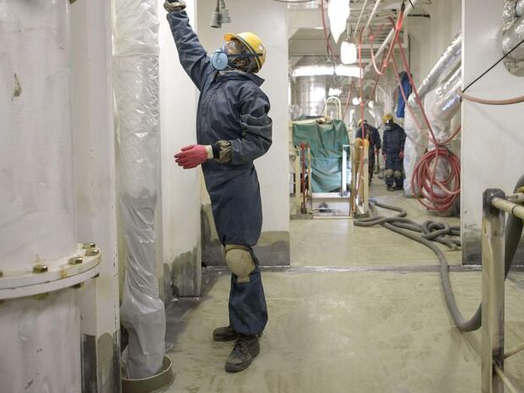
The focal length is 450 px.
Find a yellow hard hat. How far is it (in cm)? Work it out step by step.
Position in the image: (251, 46)
Edges: (226, 34), (265, 59)
Size in pixels = √((265 - 226)² + (59 - 34)²) = 46 px
Real size ≈ 24.5 cm
Distance = focal length × real size / size in pixels = 450 × 24.5 / 46 = 239.7 cm
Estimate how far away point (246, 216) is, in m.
2.272
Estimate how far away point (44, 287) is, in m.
1.124
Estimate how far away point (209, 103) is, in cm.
227.9
